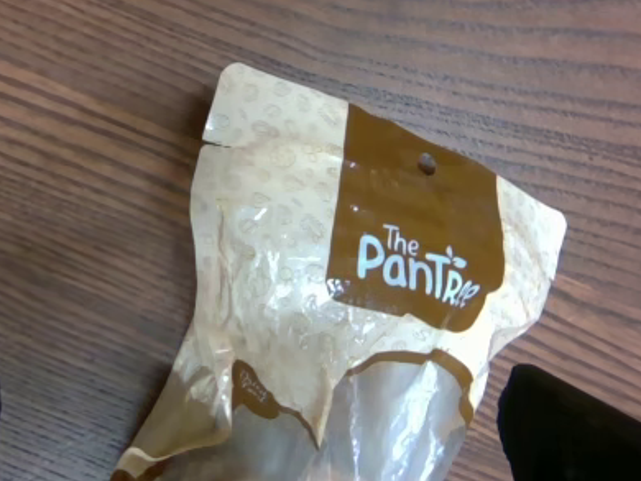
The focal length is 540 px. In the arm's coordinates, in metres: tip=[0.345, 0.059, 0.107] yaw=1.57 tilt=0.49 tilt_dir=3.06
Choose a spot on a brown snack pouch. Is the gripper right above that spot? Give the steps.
Brown snack pouch: pixel (378, 250)
Where the gripper would land: (230, 319)
Gap right in the image ≈ 0.044 m
Gap up in the image ≈ 0.021 m
Image right, in the arm's axes = (cos(yaw), sin(yaw)) = (cos(1.57), sin(1.57)) = (0.001, 1.000)
Image up, in the arm's axes = (-sin(yaw), cos(yaw)) = (-1.000, 0.001)
Move = gap right * image right + gap up * image up = 0.044 * (0.001, 1.000) + 0.021 * (-1.000, 0.001) = (-0.021, 0.044) m
Goal = tip + move = (0.345, 0.059) + (-0.021, 0.044) = (0.324, 0.103) m
Length of the move = sqrt((-0.021)^2 + 0.044^2) = 0.049 m
Lined up (within 0.02 m)? 0.049 >= 0.02, so no
